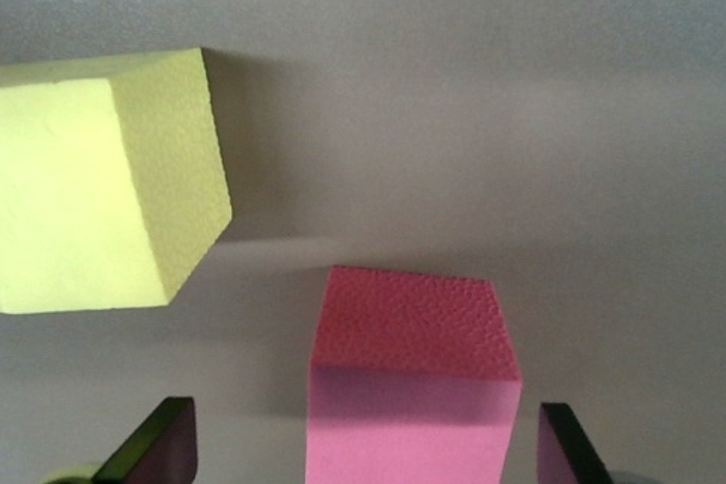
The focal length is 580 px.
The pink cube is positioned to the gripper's right.
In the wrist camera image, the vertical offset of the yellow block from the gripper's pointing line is 0.068m up.
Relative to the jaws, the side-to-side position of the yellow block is 0.070m to the left.
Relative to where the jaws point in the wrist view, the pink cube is 0.018m up.
